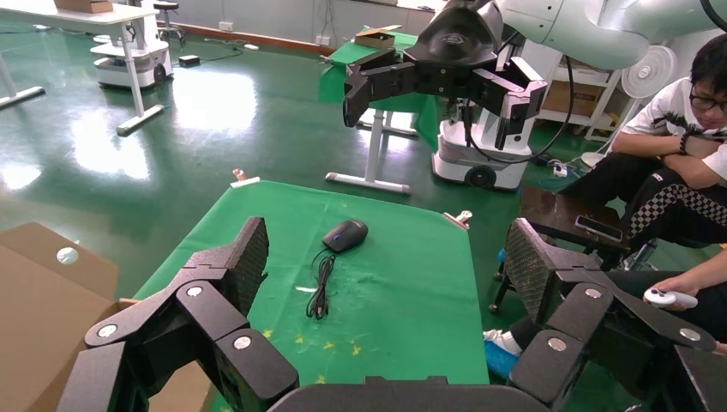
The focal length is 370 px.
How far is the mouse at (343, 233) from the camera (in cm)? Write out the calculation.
Physical size: about 5.6 cm
Edges: (338, 224), (352, 247)
Size in pixels = sqrt((352 - 338)^2 + (247 - 224)^2) = 27 px
Depth = focal length * physical size / size in pixels = 370 * 5.6 / 27 = 76.7 cm
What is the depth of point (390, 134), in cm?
290.9
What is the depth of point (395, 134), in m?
2.92
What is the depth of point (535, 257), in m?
0.13
